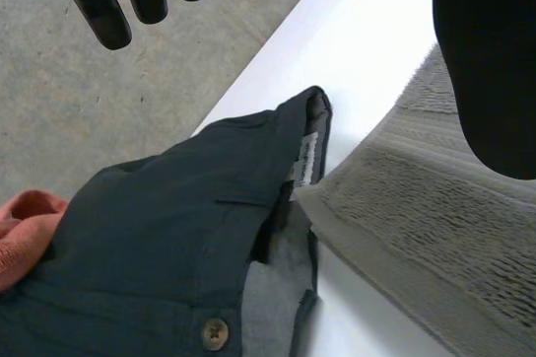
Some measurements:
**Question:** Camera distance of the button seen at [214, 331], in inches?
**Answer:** 8.9 in

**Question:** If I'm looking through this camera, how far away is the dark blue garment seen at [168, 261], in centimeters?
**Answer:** 26.3 cm

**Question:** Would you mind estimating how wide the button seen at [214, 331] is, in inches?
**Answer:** 0.6 in

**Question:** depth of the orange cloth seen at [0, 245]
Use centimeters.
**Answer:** 27.2 cm

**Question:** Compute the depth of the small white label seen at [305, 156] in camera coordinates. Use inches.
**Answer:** 12.5 in

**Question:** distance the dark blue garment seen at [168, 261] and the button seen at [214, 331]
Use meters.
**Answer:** 0.059 m

